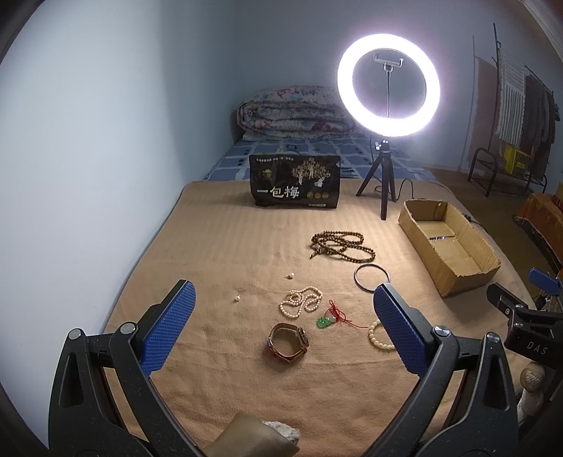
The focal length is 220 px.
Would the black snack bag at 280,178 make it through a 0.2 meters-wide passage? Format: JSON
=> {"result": true}
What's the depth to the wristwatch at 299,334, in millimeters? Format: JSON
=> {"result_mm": 285}
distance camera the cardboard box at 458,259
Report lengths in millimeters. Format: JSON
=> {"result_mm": 372}
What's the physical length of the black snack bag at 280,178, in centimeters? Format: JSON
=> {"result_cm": 23.5}
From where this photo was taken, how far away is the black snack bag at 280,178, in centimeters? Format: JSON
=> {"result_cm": 55.7}
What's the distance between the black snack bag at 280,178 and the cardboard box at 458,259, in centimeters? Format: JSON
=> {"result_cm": 49.2}
